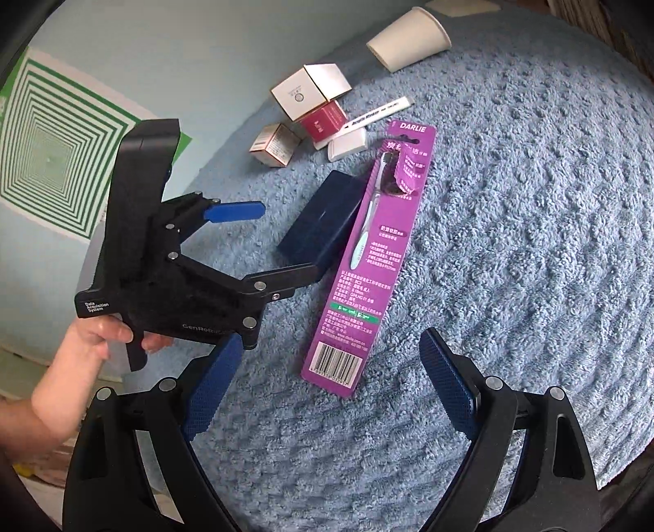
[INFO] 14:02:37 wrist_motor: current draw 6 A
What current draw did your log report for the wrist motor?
The log reported a current draw of 6 A.

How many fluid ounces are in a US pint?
16 US fluid ounces

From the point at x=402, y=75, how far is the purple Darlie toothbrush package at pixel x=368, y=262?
0.244 meters

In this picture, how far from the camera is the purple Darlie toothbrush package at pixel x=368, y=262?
0.176 meters

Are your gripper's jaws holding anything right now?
No, they're empty.

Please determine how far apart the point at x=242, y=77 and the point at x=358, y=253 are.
0.451 meters

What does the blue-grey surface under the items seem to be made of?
It seems to be made of soft, textured fabric.

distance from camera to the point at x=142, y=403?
0.059 meters

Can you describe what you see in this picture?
A purple toothbrush package, a dark blue block, several small boxes and a paper-like cup lie on a fluffy blue-grey cover, with a hand holding a black gripper device at the left and black gripper jaws at the bottom.

